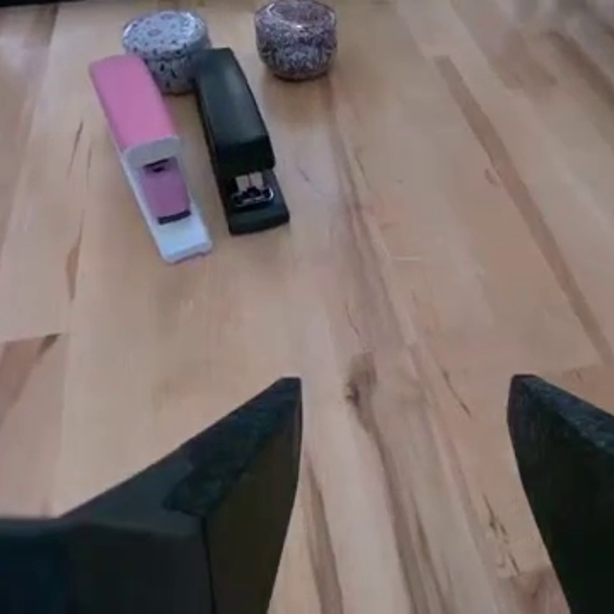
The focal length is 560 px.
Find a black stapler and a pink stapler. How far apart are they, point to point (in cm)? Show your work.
Black stapler: at (237, 139), depth ≈ 29.1 cm
Pink stapler: at (139, 121), depth ≈ 27.3 cm
Gap across the image ≈ 4.5 cm
Depth gap = 29.1 − 27.3 = 1.8 cm
Straight-line distance = √(gap across the image² + depth gap²) = √(4.5² + 1.8²) = 4.8 cm
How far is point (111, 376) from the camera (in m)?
0.270
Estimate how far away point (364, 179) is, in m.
0.358
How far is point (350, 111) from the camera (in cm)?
40.4
